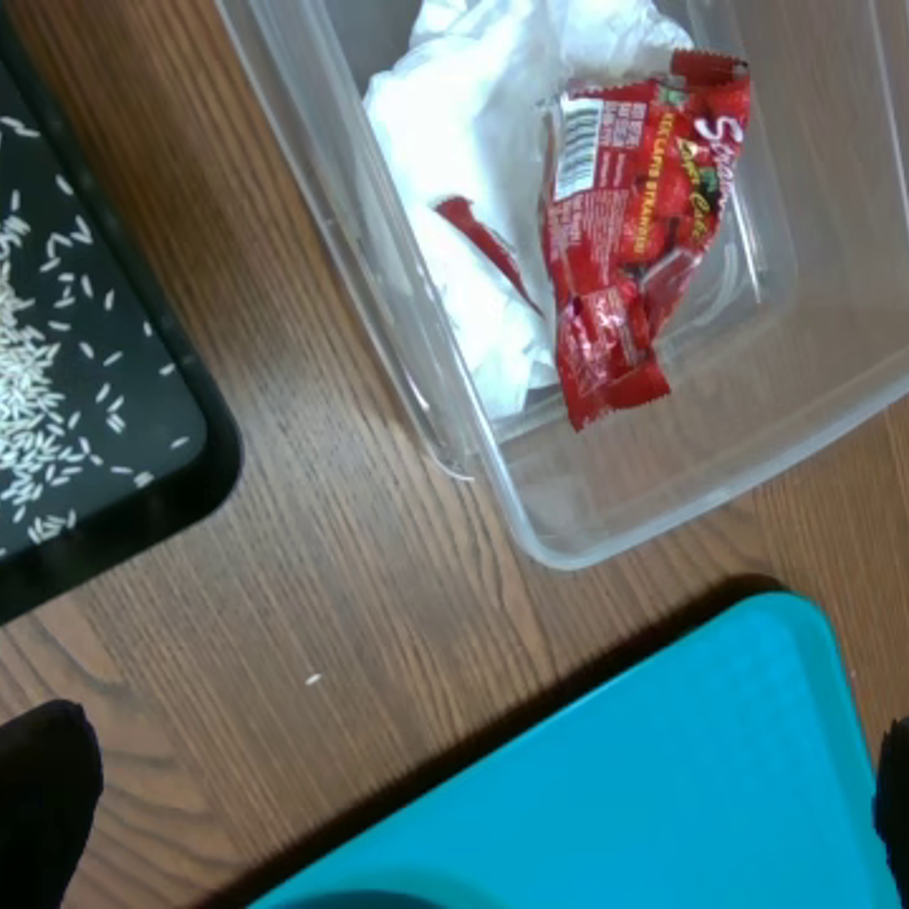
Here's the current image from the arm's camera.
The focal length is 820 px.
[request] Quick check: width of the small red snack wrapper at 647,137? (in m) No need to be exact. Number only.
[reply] 0.06
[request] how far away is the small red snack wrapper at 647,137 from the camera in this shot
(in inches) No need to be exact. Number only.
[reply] 11
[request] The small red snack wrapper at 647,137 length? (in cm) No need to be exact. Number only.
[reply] 11
